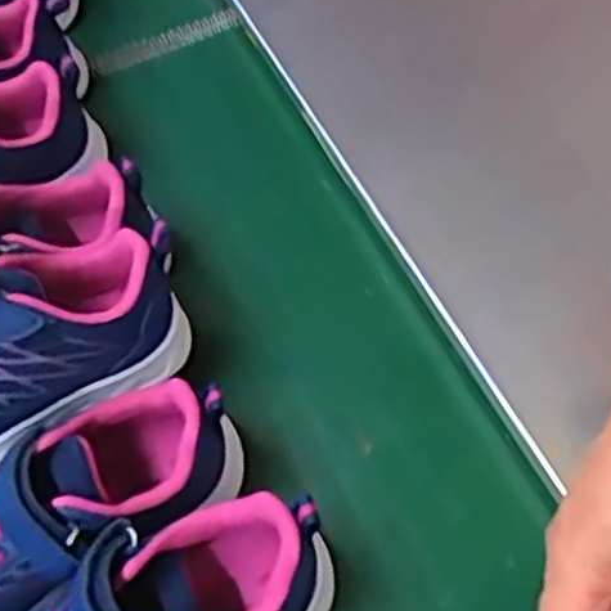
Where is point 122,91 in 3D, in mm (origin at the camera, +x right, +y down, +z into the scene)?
(-117, -139, 601)

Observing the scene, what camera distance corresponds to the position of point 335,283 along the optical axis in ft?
1.689

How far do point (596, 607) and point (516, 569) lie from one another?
8.7 cm

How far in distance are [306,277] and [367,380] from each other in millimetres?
69

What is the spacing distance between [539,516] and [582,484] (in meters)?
0.093

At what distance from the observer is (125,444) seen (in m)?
0.456

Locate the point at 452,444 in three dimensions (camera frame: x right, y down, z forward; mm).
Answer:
(77, 71, 477)

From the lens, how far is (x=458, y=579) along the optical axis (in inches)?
17.21

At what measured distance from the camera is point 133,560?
0.386 m

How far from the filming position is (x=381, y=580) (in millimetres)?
442

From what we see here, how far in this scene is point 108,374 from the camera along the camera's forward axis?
0.450 m

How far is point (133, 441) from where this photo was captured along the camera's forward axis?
457 millimetres

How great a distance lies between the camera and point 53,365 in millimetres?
433

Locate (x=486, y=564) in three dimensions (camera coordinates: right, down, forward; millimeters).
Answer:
(87, 121, 438)

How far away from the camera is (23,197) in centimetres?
49.3

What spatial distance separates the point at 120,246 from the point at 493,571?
238mm
